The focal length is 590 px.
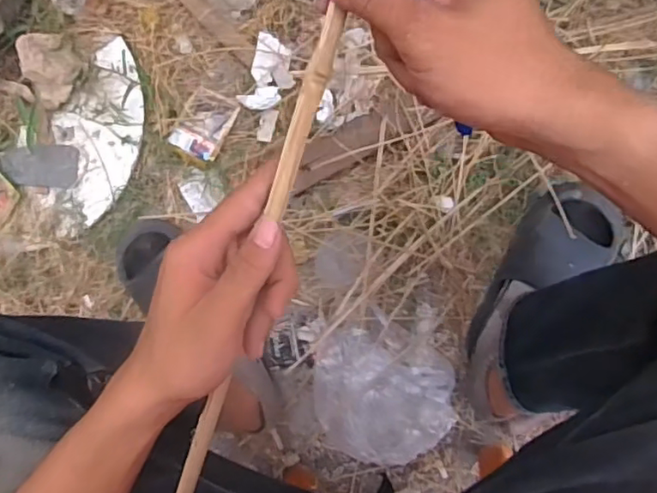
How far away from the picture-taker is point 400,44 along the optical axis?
0.855 ft

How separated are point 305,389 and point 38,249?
43.3 cm

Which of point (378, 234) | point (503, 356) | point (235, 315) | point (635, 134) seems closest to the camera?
point (635, 134)

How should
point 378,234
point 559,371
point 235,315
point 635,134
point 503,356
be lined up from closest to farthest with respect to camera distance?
point 635,134 → point 235,315 → point 559,371 → point 503,356 → point 378,234

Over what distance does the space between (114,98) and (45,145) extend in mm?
124

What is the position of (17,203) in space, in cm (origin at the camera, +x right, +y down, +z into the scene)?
(-44.4, -6.0, 82.4)

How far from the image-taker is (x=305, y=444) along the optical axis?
0.84 m

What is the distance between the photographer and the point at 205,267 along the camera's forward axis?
1.028 feet

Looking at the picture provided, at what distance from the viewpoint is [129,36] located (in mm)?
811

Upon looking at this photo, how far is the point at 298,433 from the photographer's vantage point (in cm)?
84.1

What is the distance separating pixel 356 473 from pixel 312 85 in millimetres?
682

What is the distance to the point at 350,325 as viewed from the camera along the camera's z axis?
0.80 metres

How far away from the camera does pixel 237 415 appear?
28.37 inches

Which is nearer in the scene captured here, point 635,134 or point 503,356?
point 635,134

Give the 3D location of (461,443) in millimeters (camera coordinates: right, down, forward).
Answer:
(186, 279, 826)

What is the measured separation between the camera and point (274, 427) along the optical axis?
83.9 cm

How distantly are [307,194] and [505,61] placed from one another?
22.73 inches

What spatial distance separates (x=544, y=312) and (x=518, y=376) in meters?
0.08

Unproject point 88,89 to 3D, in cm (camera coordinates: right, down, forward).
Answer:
(-33.6, -21.9, 81.7)

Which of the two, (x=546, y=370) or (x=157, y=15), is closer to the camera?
(x=546, y=370)

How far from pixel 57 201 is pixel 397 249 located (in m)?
0.49

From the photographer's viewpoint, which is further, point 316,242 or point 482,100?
point 316,242

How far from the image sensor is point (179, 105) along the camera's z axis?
82.0cm
